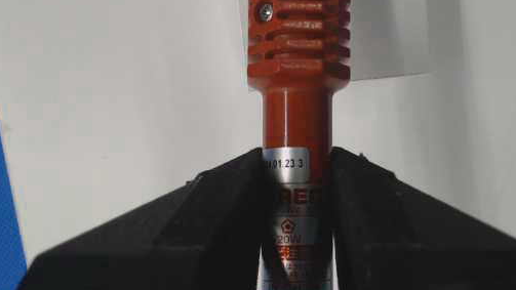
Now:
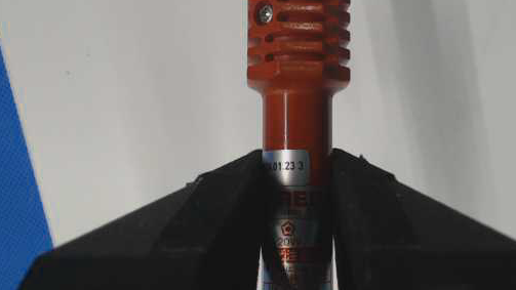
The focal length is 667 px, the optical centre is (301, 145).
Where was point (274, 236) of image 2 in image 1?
moved
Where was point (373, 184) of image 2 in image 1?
on the gripper
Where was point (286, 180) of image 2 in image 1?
moved
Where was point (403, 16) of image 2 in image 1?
hidden
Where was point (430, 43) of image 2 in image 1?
hidden
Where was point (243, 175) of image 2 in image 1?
on the gripper
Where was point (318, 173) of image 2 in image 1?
moved
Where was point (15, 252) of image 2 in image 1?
out of view
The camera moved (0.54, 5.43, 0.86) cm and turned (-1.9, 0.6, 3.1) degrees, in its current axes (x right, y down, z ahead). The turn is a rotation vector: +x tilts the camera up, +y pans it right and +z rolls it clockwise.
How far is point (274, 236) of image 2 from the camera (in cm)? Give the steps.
Same point in image 1: it moved, so can't triangulate
Estimated depth ≈ 14.8 cm
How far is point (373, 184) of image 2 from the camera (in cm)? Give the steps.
Same point in image 1: it moves with the camera, so can't triangulate
Estimated depth ≈ 11.8 cm
